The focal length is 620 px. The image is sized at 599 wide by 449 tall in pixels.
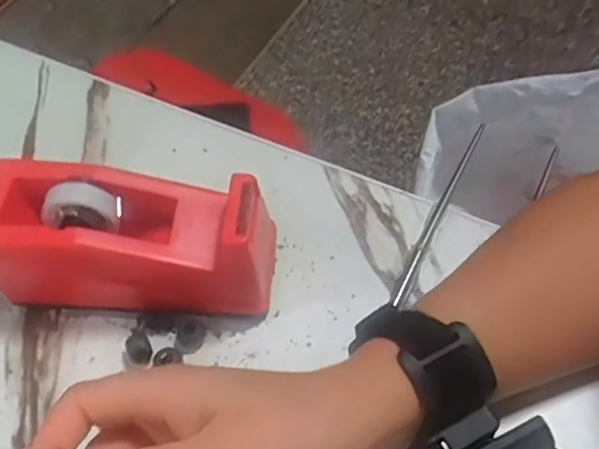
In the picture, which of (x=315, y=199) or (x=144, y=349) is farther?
(x=315, y=199)

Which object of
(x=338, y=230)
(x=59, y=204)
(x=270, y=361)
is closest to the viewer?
(x=59, y=204)

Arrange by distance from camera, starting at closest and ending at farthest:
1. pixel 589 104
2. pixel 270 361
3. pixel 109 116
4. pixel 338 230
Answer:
pixel 270 361 < pixel 338 230 < pixel 109 116 < pixel 589 104

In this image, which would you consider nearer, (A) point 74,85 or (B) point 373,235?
(B) point 373,235

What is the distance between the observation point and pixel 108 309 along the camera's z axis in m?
0.347

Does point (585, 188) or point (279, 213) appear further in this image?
point (279, 213)

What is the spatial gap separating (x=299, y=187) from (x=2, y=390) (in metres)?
0.207

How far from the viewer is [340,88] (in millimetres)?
1353

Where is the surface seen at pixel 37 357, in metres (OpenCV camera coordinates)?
(-0.145, 0.074, 0.341)

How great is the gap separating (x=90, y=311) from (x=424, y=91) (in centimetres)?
115.7

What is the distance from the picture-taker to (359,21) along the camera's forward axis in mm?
1426

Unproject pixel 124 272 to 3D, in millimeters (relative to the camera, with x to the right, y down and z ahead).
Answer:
(-90, 25, 319)

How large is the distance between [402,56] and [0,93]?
1107mm

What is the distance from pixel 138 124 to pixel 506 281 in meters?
0.264

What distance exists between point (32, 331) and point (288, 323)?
0.146m

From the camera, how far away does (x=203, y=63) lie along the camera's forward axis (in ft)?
5.185

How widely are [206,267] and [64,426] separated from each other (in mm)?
107

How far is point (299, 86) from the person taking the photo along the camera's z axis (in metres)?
1.361

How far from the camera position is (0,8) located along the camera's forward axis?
1588 mm

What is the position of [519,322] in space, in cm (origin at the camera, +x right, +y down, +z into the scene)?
(10.4, 4.7, 29.8)

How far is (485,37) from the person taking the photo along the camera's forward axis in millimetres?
1412

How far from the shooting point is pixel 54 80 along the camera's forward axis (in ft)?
1.491

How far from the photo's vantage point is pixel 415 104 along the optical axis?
137.4 centimetres
